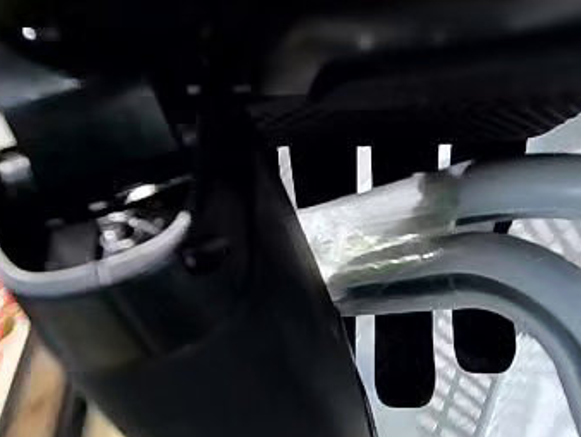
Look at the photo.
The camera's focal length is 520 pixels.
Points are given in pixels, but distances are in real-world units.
How far do you reckon the spot at pixel [255, 121] is from the spot at pixel [504, 267]?
2.0 inches

How far do you reckon the spot at pixel [382, 288] is from the spot at pixel [298, 305]?
1.1 inches

How far do you reckon the spot at pixel [215, 425] is from the spot at pixel [547, 109]?
2.3 inches

How far from the camera would you say the spot at pixel [298, 305] is?
2.4 inches

Can you tell how far the spot at pixel [382, 288] is from the camera?
3.3 inches

Depth reading at the spot at pixel [255, 121]?
2.6 inches

